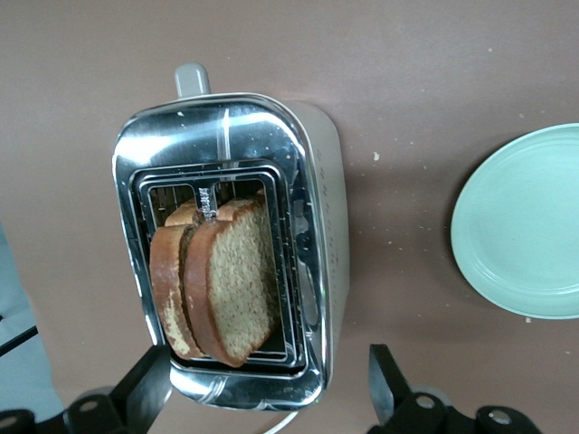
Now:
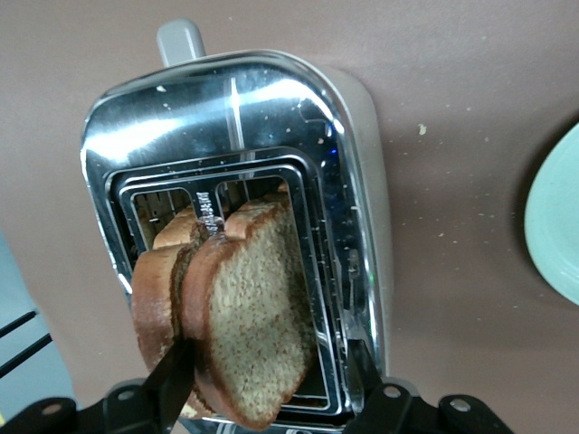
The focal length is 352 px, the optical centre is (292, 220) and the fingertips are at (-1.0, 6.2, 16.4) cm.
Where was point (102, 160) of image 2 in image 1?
[129, 161]
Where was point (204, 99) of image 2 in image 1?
[210, 123]
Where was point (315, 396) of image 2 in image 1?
[275, 352]
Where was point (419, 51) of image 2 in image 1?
[375, 95]
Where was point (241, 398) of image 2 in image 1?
[224, 337]
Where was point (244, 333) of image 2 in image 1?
[229, 289]
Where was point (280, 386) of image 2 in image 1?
[250, 337]
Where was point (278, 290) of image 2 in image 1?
[252, 264]
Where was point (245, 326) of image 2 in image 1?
[230, 284]
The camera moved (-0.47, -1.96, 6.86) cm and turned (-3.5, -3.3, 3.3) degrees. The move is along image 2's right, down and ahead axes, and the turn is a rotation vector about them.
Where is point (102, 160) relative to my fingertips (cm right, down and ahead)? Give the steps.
Match in image 1: (129, 161)
Lens distortion: small
Corrected for the turn = (129, 161) rotated by (3.5, 3.3, -3.3) degrees = (148, 149)
Shift in x = 148 - 102 = 46 px
Pixels from centre = 148 - 292 = -144 px
Depth = (focal length * move right - pixels from centre * move ahead) / shift = (352 * (-0.47) - (-144) * 6.86) / 46 = (-165.44 - (-987.84)) / 46 = 822.4 / 46 = 17.9 cm
Right of the camera = (x - centre x) * depth / focal length = (102 - 292) * 17.9 / 352 = -9.7 cm
Down from the camera = (y - centre y) * depth / focal length = (160 - 220) * 17.9 / 352 = -3.1 cm
From the fingertips = (right, down, depth) - fingertips = (-9.7, -3.1, 17.9) - (-1.0, 6.2, 16.4) = (-8.7, -9.3, 1.5) cm
If I closed now, would that point be between the fingertips? no
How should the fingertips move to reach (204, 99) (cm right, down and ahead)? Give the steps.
Match in image 1: (210, 123)
Lens distortion: small
Corrected for the turn = (210, 123) rotated by (3.5, 3.3, -3.3) degrees = (224, 105)
Shift in x = 224 - 204 = 20 px
Pixels from centre = 224 - 292 = -68 px
Depth = (focal length * move right - pixels from centre * move ahead) / shift = (352 * (-0.47) - (-68) * 6.86) / 20 = (-165.44 - (-466.48)) / 20 = 301.04 / 20 = 15.1 cm
Right of the camera = (x - centre x) * depth / focal length = (204 - 292) * 15.1 / 352 = -3.8 cm
Down from the camera = (y - centre y) * depth / focal length = (99 - 220) * 15.1 / 352 = -5.2 cm
From the fingertips = (right, down, depth) - fingertips = (-3.8, -5.2, 15.1) - (-1.0, 6.2, 16.4) = (-2.8, -11.4, -1.3) cm
If I closed now, would that point be between the fingertips? no
